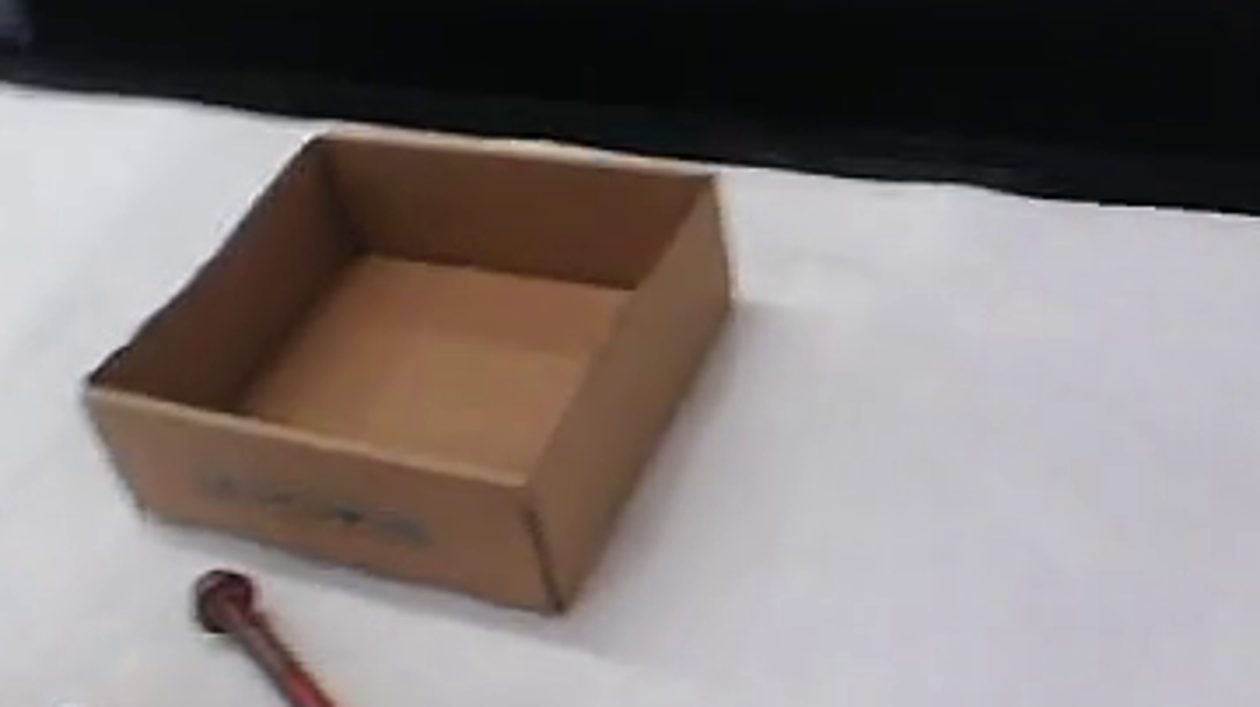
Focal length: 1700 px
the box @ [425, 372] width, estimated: 161 millimetres
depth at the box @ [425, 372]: 535 millimetres
